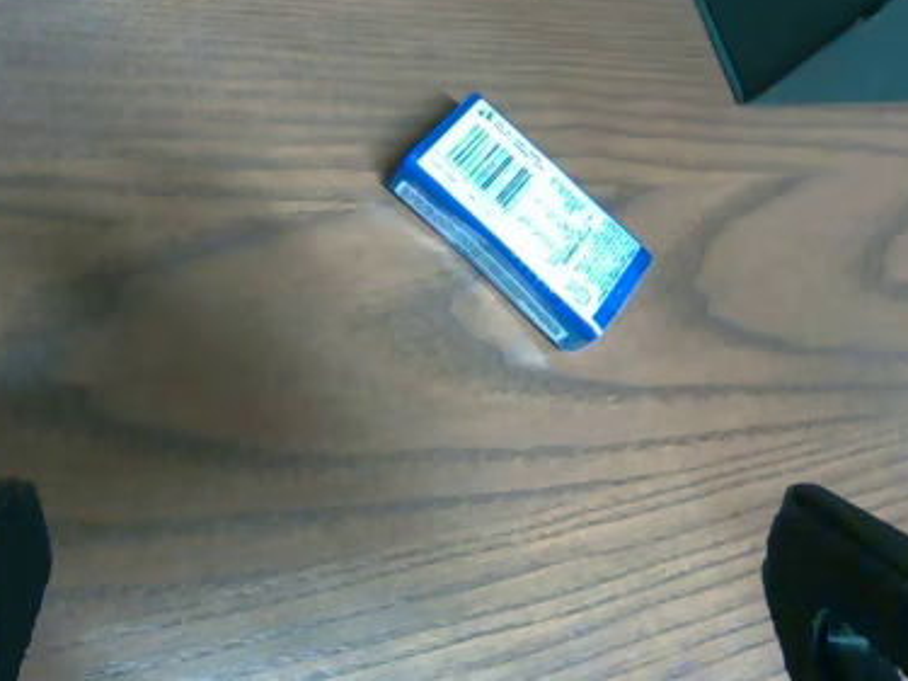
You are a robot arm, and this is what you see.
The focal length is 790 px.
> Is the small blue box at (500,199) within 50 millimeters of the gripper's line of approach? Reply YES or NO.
YES.
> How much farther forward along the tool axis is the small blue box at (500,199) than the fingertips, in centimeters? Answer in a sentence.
Along the tool axis, the small blue box at (500,199) sits beyond the tool tip by 14.2 centimeters.
